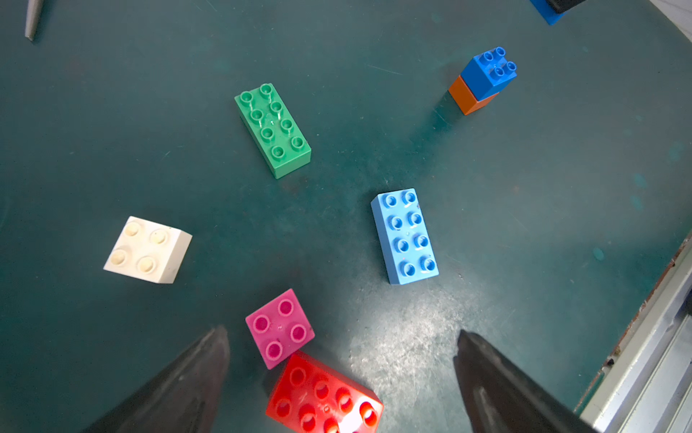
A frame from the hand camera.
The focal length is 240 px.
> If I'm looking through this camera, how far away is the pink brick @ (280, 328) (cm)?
14.5 centimetres.
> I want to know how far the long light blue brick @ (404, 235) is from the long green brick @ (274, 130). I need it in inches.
4.7 inches.
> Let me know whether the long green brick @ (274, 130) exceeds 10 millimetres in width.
Yes.
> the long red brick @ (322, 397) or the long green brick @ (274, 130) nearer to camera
The long red brick.
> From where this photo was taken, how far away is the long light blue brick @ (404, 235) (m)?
0.175 metres.
